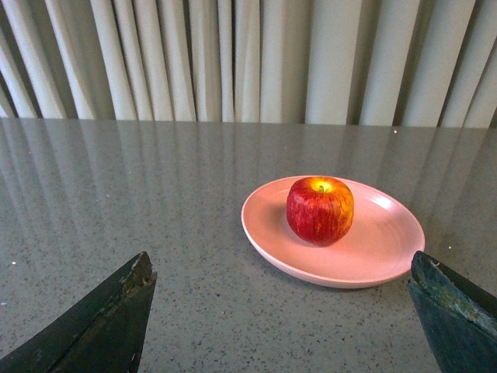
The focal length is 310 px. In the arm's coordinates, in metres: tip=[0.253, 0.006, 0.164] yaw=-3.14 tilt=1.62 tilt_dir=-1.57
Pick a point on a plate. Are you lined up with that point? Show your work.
Plate: at (380, 249)
Where the gripper would land if lowered vertically: below the image
Error right in the image ≈ 0.138 m
Error up in the image ≈ 0.183 m
Image right, in the arm's axes = (cos(yaw), sin(yaw)) = (cos(-3.14), sin(-3.14)) = (-1.000, -0.002)
Image up, in the arm's axes = (-sin(yaw), cos(yaw)) = (0.002, -1.000)
Move = error right × image right + error up × image up = 0.138 × (-1.000, -0.002) + 0.183 × (0.002, -1.000) = (-0.138, -0.183) m
Goal = tip + move = (0.253, 0.006) + (-0.138, -0.183) = (0.115, -0.177) m
Length of the move = √((-0.138)² + (-0.183)²) = 0.229 m
Lined up (within 0.02 m)? 0.229 ≥ 0.02, so no
